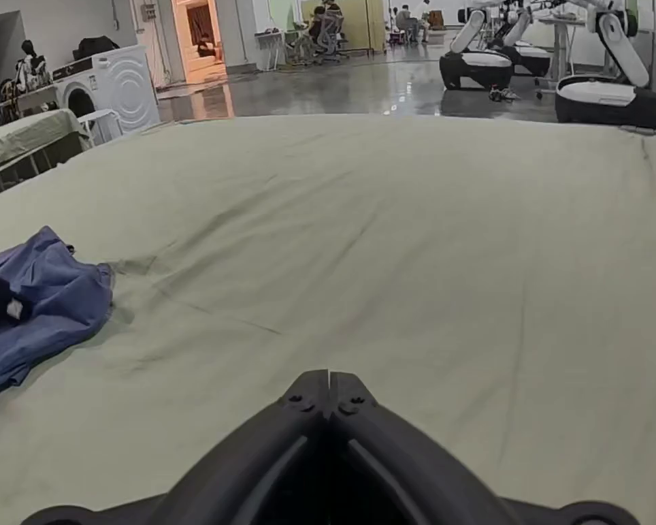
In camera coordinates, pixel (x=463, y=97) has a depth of 128.0 in.
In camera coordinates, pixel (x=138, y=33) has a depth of 246.3 in.
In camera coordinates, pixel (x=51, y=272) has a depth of 16.3 in.
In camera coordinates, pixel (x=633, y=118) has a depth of 66.6 in.
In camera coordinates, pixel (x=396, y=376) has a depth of 11.0 in.
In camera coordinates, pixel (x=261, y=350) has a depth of 12.5 in.
